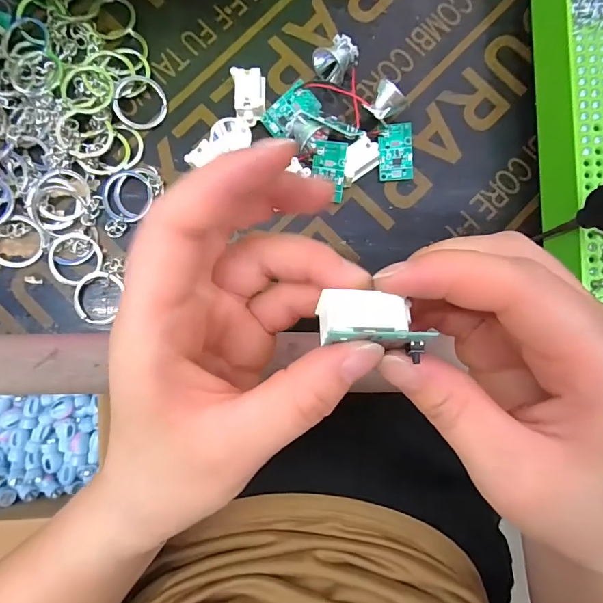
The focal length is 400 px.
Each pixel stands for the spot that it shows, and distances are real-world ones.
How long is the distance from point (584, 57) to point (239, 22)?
0.679 feet

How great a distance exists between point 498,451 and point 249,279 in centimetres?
9.8

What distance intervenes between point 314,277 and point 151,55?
19.9cm

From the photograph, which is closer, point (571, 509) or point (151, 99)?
point (571, 509)

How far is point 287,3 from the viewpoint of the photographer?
246mm

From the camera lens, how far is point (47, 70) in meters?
0.236

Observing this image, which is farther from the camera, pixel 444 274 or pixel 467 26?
pixel 467 26

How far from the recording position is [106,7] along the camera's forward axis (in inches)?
9.49

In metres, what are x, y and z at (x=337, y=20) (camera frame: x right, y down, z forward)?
(0.022, -0.174, 0.246)

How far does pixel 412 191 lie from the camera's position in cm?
23.8

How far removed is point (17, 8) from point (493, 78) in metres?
0.291

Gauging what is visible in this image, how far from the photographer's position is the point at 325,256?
136 mm

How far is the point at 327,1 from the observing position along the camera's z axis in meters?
0.247

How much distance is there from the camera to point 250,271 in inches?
5.65

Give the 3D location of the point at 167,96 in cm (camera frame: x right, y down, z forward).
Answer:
(-8.0, -12.3, 23.8)

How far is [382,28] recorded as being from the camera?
0.247 meters

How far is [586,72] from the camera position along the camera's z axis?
0.233m

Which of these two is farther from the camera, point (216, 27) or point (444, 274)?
point (216, 27)

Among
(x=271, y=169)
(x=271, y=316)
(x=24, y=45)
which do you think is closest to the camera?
(x=271, y=169)

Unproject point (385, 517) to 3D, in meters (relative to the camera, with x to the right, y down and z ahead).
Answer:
(0.058, 0.149, 0.274)

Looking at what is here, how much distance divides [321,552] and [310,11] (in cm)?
34.1

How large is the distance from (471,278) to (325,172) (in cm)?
13.9

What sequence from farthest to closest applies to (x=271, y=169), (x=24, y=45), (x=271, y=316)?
(x=24, y=45)
(x=271, y=316)
(x=271, y=169)
